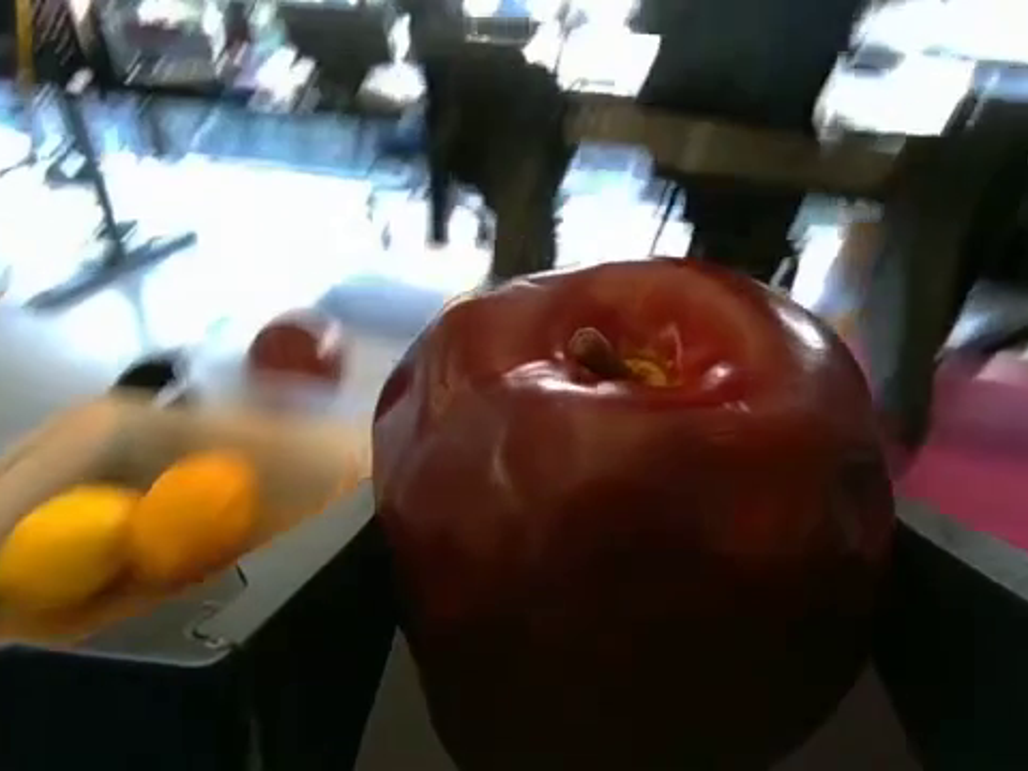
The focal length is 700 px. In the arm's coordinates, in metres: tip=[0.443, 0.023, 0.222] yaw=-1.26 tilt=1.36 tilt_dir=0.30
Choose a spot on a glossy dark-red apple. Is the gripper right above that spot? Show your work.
Glossy dark-red apple: pixel (632, 504)
Spot straight below the gripper: (633, 513)
Error right in the image ≈ -0.004 m
Error up in the image ≈ -0.023 m
Image right, in the arm's axes = (cos(yaw), sin(yaw)) = (cos(-1.26), sin(-1.26)) = (0.306, -0.952)
Image up, in the arm's axes = (-sin(yaw), cos(yaw)) = (0.952, 0.306)
Move = error right · image right + error up · image up = -0.004 · (0.306, -0.952) + (-0.023) · (0.952, 0.306) = (-0.023, -0.003) m
Goal = tip + move = (0.443, 0.023) + (-0.023, -0.003) = (0.420, 0.020) m
Distance to move = √((-0.023)² + (-0.003)²) = 0.023 m
Lined up (within 0.02 m)? 0.023 ≥ 0.02, so no
